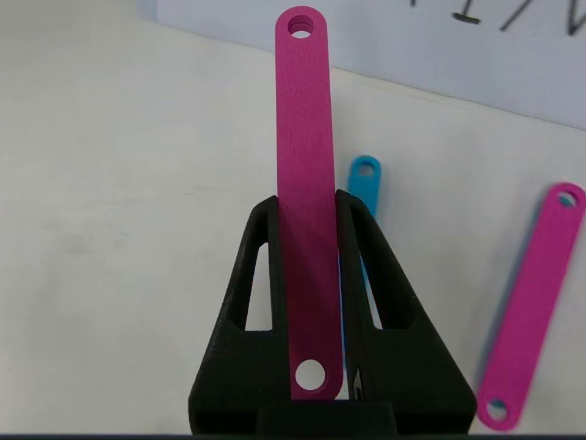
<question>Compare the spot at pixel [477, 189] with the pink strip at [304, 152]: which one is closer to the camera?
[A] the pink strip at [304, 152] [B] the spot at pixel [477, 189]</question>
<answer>[A] the pink strip at [304, 152]</answer>
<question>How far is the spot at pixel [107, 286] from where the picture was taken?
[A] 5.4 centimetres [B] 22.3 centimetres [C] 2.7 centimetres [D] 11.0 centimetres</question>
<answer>[B] 22.3 centimetres</answer>
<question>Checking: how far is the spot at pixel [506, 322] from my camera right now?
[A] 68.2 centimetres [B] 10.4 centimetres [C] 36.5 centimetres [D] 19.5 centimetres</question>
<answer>[D] 19.5 centimetres</answer>
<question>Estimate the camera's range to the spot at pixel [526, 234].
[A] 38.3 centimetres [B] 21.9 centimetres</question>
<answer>[B] 21.9 centimetres</answer>
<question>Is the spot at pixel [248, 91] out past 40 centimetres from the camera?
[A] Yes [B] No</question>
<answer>[B] No</answer>
